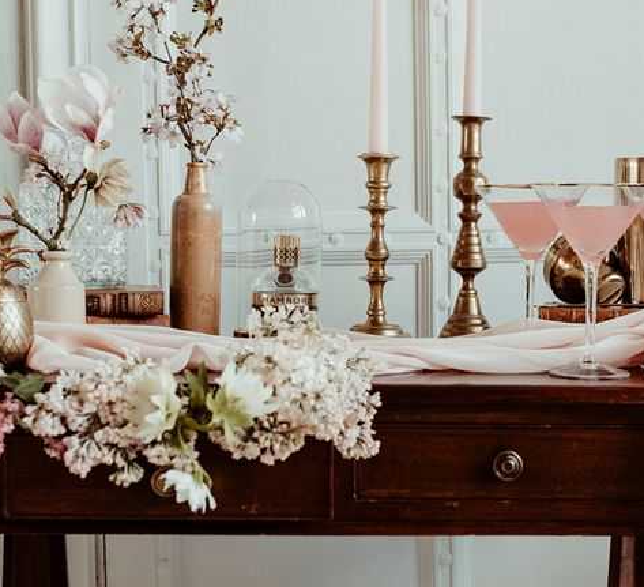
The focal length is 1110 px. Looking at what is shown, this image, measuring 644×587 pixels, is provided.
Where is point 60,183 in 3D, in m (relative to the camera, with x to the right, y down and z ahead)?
(-0.33, -0.14, 1.40)

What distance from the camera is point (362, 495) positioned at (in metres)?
1.24

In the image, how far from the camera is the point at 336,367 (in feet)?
3.76

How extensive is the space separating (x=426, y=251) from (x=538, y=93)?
0.31 meters

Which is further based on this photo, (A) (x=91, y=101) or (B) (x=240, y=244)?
(B) (x=240, y=244)

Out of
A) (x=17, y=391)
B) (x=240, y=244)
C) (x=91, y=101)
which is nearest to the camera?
(x=17, y=391)

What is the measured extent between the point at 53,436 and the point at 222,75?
0.79 meters

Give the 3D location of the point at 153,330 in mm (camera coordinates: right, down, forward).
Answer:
(-199, 43, 1309)

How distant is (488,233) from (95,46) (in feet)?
2.29

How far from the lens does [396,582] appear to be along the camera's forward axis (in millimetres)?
1844

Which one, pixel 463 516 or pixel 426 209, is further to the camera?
pixel 426 209

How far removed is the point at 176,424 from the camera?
1129 millimetres

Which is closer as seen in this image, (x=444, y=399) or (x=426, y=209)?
(x=444, y=399)

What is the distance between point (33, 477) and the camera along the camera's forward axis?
124 cm

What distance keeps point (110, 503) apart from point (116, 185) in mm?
412

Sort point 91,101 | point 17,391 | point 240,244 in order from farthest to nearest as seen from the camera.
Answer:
point 240,244
point 91,101
point 17,391

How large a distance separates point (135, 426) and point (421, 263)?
30.6 inches

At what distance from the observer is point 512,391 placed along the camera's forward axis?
1.21 m

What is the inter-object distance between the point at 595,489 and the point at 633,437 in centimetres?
7

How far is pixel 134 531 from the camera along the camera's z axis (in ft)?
4.10

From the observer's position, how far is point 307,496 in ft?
4.05

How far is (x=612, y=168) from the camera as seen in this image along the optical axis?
1.78 m

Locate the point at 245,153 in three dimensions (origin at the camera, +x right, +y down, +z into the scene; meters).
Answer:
(-0.12, -0.23, 1.78)
